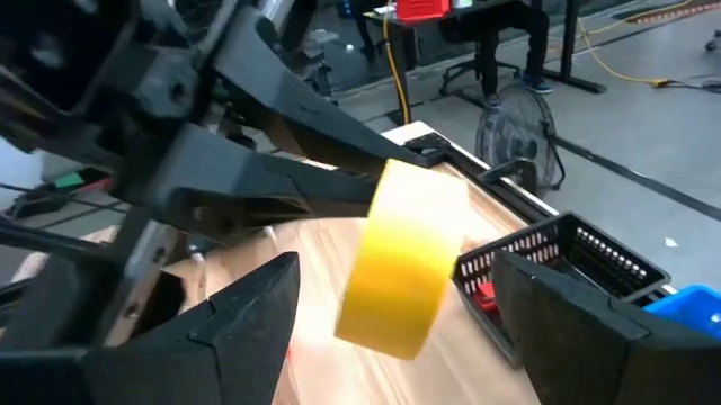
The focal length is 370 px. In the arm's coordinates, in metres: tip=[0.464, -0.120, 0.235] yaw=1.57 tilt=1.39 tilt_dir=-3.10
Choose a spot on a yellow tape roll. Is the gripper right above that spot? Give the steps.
Yellow tape roll: pixel (409, 251)
Spot straight below the gripper: (402, 266)
Gap right in the picture ≈ 0.004 m
Gap up in the picture ≈ -0.010 m, after correcting for the viewing angle (in raw pixels, the point is above the landing spot)
Picture right, in the arm's axes = (cos(yaw), sin(yaw)) = (cos(1.57), sin(1.57)) = (0.001, 1.000)
Picture up, in the arm's axes = (-sin(yaw), cos(yaw)) = (-1.000, 0.001)
Move = gap right × picture right + gap up × picture up = 0.004 × (0.001, 1.000) + (-0.010) × (-1.000, 0.001) = (0.010, 0.004) m
Goal = tip + move = (0.464, -0.120) + (0.010, 0.004) = (0.474, -0.116) m
Distance to move = √(0.010² + 0.004²) = 0.011 m
Lined up (within 0.02 m)? 0.011 < 0.02, so yes
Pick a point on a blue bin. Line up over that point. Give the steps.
Blue bin: pixel (690, 307)
Spot straight below the gripper: (402, 266)
Gap right in the picture ≈ 0.202 m
Gap up in the picture ≈ 0.114 m, after correcting for the viewing angle (in raw pixels, the point is below the landing spot)
Picture right, in the arm's axes = (cos(yaw), sin(yaw)) = (cos(1.57), sin(1.57)) = (0.001, 1.000)
Picture up, in the arm's axes = (-sin(yaw), cos(yaw)) = (-1.000, 0.001)
Move = gap right × picture right + gap up × picture up = 0.202 × (0.001, 1.000) + 0.114 × (-1.000, 0.001) = (-0.114, 0.202) m
Goal = tip + move = (0.464, -0.120) + (-0.114, 0.202) = (0.350, 0.082) m
Distance to move = √((-0.114)² + 0.202²) = 0.232 m
Lined up before moving (within 0.02 m)? 0.232 ≥ 0.02, so no
